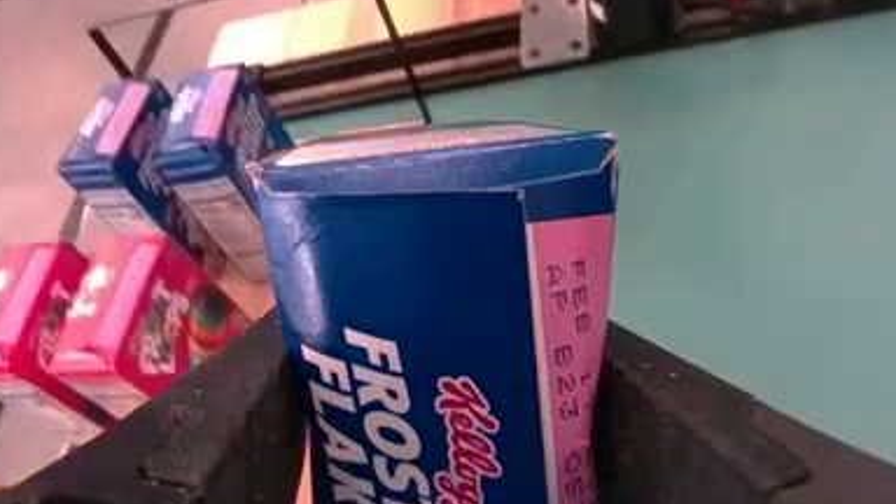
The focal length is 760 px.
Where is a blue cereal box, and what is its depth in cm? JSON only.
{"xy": [437, 227], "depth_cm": 7.6}
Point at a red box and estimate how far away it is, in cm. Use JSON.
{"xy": [152, 316], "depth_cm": 34.9}
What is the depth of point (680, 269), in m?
0.434
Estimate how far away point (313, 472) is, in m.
0.090
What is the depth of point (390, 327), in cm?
8.0
